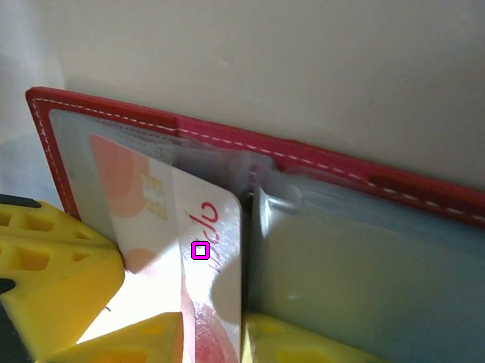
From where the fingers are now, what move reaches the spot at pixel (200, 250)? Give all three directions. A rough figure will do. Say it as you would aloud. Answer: left by three millimetres, then up by twenty-six millimetres, then back by one millimetre
